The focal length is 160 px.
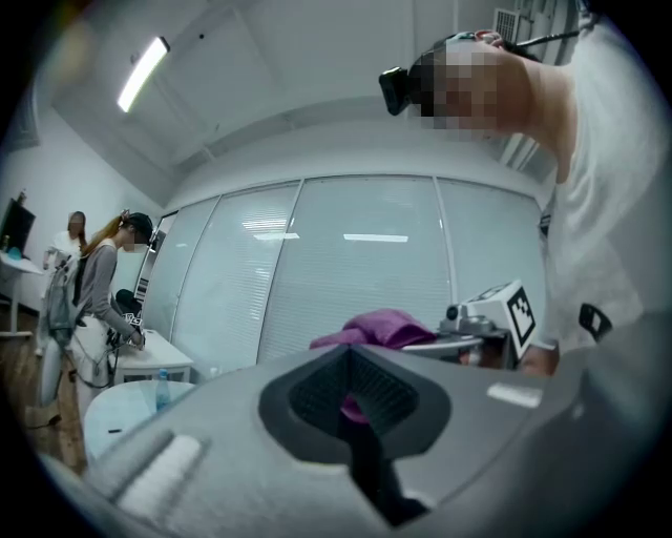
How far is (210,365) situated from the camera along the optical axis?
2.847ft

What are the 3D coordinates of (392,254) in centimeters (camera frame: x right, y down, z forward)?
(30.0, -7.1, 95.3)

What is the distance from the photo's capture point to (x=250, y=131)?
171.4 centimetres

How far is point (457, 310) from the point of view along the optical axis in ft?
0.551

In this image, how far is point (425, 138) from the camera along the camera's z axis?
132.2 cm

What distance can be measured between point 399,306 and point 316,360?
2.766 ft

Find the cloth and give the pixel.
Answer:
[380, 327]

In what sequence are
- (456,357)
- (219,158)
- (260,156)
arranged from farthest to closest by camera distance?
(219,158) > (260,156) > (456,357)

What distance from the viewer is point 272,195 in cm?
135.2

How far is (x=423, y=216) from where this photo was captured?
3.310ft

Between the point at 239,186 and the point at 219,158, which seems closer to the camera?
the point at 239,186

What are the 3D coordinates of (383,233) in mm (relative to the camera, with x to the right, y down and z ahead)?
(264, -214, 1012)

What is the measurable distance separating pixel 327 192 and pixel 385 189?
47.2 centimetres

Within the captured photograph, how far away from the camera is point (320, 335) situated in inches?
33.52

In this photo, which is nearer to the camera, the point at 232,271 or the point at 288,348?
the point at 288,348

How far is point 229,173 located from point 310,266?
1937 mm

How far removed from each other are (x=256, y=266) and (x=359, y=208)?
0.872 metres

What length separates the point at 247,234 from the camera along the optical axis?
1231mm
